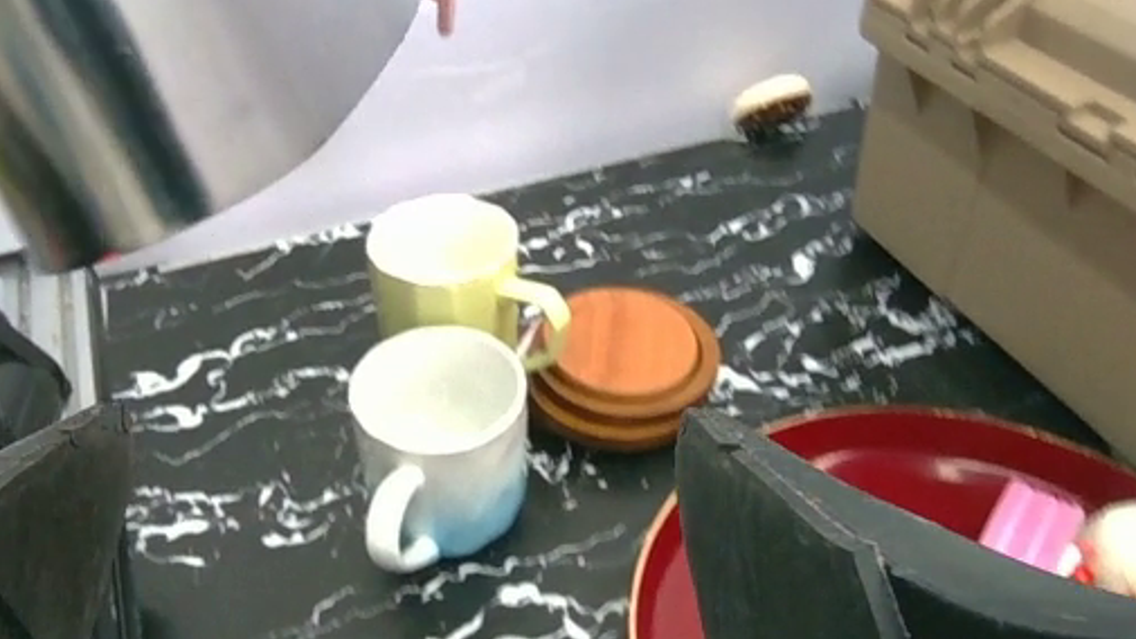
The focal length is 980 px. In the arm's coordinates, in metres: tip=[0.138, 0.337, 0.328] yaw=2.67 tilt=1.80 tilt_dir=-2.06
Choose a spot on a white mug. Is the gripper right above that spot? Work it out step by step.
White mug: pixel (435, 390)
Where the gripper would land: below the picture
Gap right in the picture ≈ -0.011 m
Gap up in the picture ≈ 0.258 m
Picture right, in the arm's axes = (cos(yaw), sin(yaw)) = (cos(2.67), sin(2.67)) = (-0.891, 0.454)
Picture up, in the arm's axes = (-sin(yaw), cos(yaw)) = (-0.454, -0.891)
Move = gap right × picture right + gap up × picture up = -0.011 × (-0.891, 0.454) + 0.258 × (-0.454, -0.891) = (-0.107, -0.235) m
New position = tip + move = (0.138, 0.337) + (-0.107, -0.235) = (0.031, 0.102) m
Distance to move = √((-0.107)² + (-0.235)²) = 0.258 m
Lined up (within 0.02 m)? 0.258 ≥ 0.02, so no
